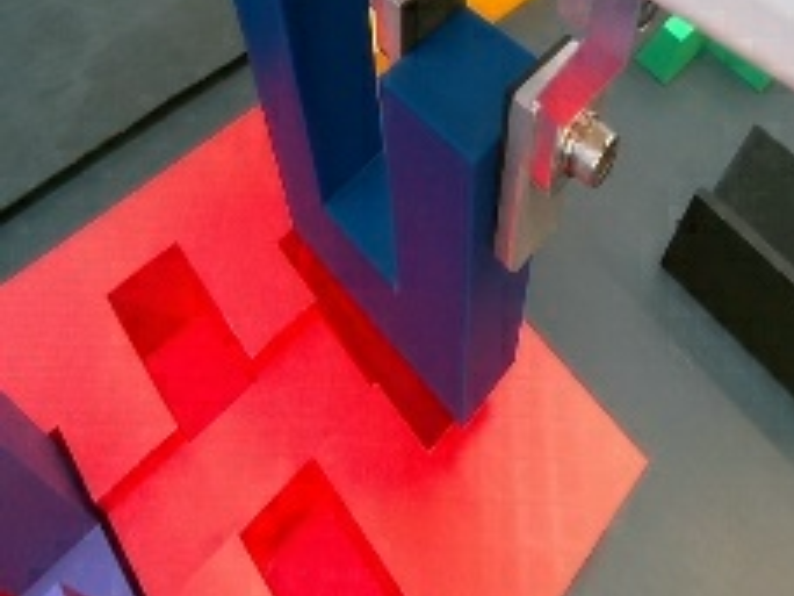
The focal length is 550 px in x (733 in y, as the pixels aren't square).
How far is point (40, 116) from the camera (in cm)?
31.4
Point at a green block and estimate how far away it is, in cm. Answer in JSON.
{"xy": [677, 43], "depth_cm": 38.0}
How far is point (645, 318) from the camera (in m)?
0.314
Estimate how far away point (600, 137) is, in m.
0.111
